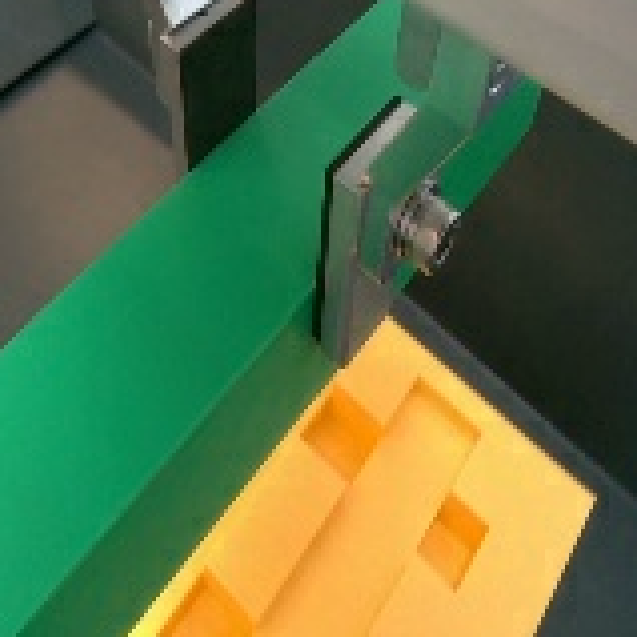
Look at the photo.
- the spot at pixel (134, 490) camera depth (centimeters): 10
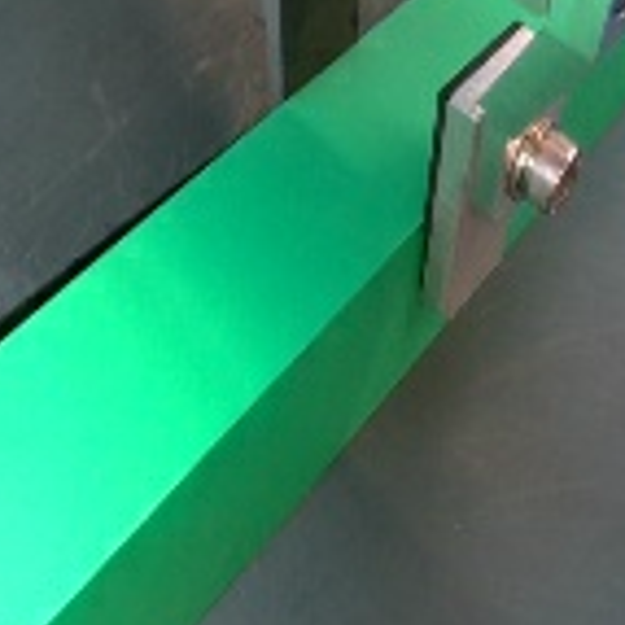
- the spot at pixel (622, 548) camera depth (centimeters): 13
